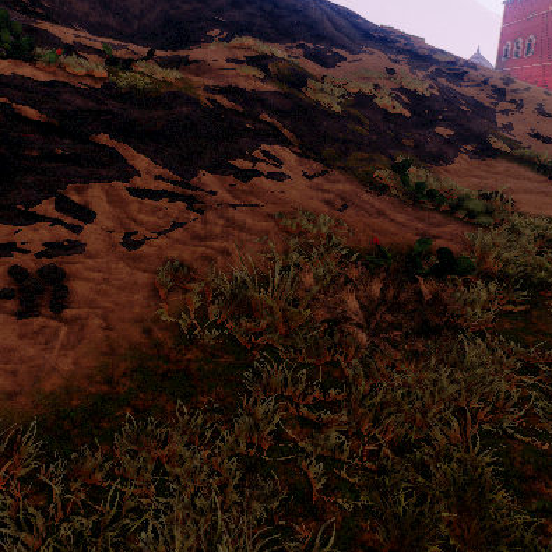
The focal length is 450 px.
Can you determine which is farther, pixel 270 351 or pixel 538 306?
pixel 538 306

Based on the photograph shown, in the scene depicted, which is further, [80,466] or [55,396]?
[55,396]

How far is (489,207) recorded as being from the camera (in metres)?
5.93

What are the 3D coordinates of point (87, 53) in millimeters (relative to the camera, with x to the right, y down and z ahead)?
(-3210, -3786, 7122)

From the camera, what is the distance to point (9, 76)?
415 centimetres

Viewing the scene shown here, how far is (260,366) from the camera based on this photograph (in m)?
2.56

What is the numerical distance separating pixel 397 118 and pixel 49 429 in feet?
32.9

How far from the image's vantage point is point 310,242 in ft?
14.0

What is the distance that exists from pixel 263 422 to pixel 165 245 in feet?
6.20

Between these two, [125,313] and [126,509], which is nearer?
[126,509]

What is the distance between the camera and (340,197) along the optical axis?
5523mm

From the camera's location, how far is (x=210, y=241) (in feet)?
12.6

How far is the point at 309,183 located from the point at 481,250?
2248 millimetres

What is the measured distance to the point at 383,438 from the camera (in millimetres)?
2222

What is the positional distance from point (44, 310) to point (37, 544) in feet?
4.55

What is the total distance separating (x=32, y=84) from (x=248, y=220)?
2.58 meters

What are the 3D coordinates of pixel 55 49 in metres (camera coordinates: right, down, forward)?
(-2.53, -2.60, 4.79)

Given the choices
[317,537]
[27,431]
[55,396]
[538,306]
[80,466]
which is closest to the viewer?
[317,537]

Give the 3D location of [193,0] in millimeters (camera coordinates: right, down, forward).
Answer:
(-2674, -8913, 13404)

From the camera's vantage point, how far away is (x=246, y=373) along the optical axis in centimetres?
257

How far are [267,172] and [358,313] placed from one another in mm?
3059

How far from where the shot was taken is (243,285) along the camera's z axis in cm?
337

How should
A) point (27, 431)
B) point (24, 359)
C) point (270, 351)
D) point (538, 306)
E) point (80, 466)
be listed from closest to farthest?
point (80, 466)
point (27, 431)
point (24, 359)
point (270, 351)
point (538, 306)
